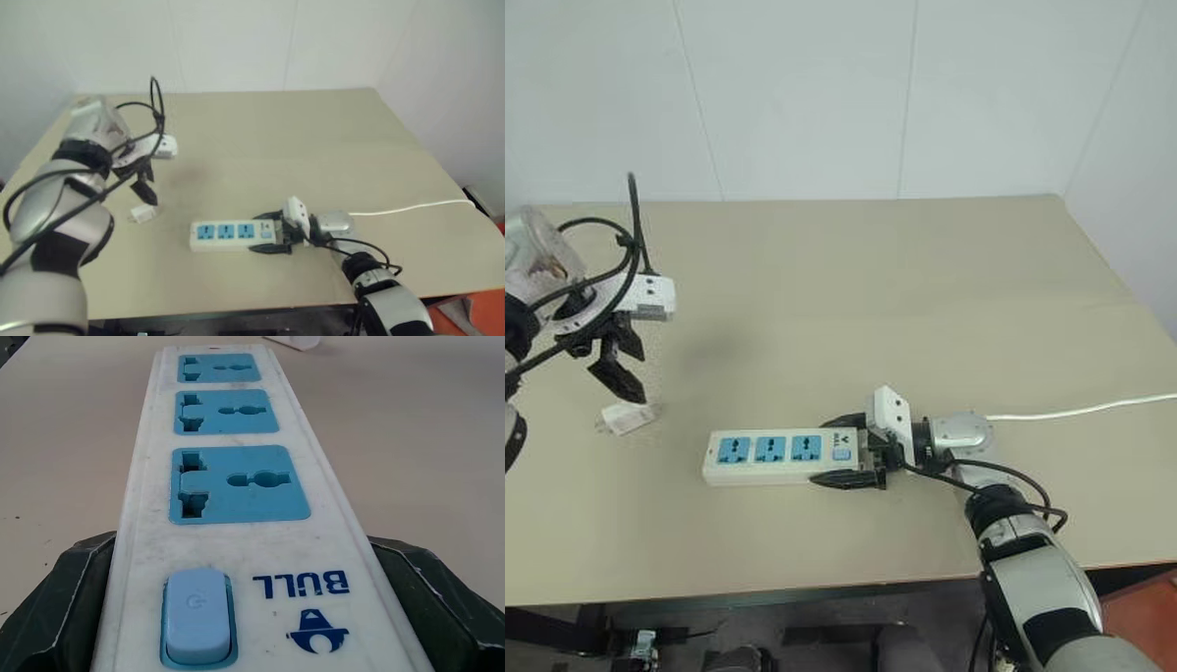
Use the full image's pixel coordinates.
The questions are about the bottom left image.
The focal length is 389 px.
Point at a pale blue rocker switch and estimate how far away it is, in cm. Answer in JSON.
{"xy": [198, 617], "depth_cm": 6.4}
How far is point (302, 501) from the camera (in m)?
0.090
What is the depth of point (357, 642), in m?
0.064
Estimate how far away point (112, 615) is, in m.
0.068
